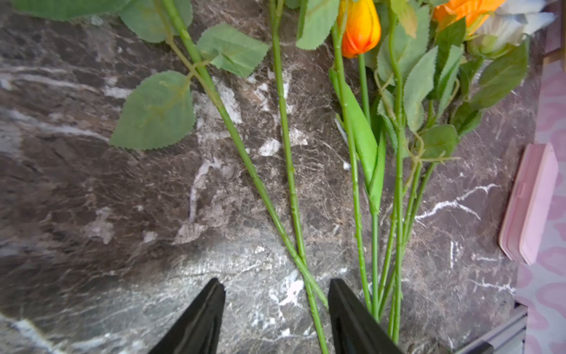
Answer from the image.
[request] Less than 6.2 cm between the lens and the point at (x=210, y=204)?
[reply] No
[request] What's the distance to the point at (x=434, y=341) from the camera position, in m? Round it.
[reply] It's roughly 0.28 m from the lens.
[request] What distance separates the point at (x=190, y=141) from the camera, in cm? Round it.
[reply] The point at (x=190, y=141) sits about 13 cm away.
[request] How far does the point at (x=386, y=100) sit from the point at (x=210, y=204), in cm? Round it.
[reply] Somewhere around 16 cm.
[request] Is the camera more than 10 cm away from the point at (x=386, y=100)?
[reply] Yes
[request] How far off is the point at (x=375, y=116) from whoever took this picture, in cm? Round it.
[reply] 18 cm from the camera.
